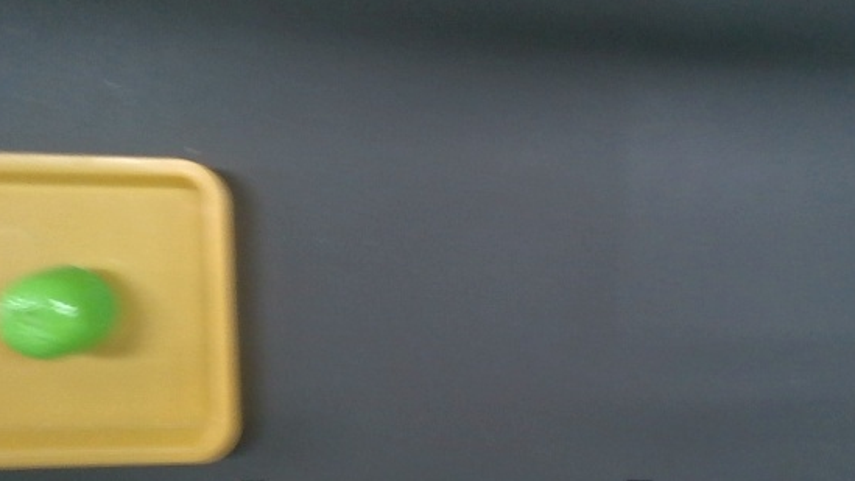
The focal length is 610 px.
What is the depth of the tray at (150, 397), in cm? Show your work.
True size ≈ 26.7 cm
Edges: (105, 157), (105, 464)
Apparent size = 464 - 157 = 307 px
Distance from the camera = focal length × true size / apparent size = 610 × 26.7 / 307 = 53.1 cm
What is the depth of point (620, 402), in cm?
60.2
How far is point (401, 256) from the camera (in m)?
0.555
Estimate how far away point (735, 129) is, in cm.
57.6
